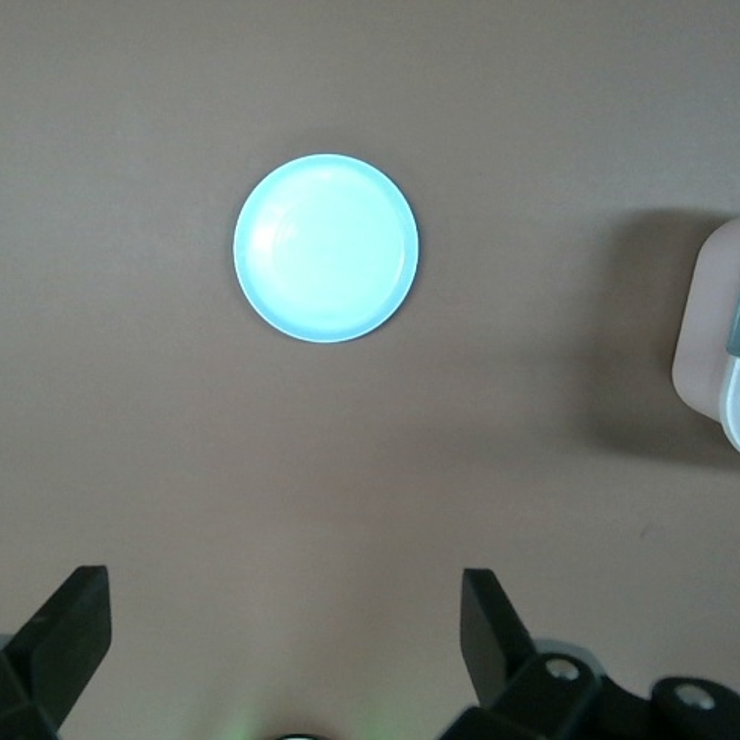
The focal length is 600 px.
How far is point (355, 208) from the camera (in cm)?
60.1
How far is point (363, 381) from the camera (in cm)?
63.7
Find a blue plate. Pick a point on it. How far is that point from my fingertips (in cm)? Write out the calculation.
Where the fingertips would meet: at (284, 602), depth: about 16.4 cm
Blue plate: at (326, 230), depth: about 60.7 cm
Forward = object depth - fingertip depth = 60.7 - 16.4 = 44.3 cm
Right of the fingertips: about 1.4 cm
Down from the fingertips: about -21.1 cm
Distance = sqrt(forward^2 + right^2 + down^2) = sqrt(44.3^2 + 1.4^2 + (-21.1)^2) = 49.1 cm
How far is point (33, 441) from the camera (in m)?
0.671
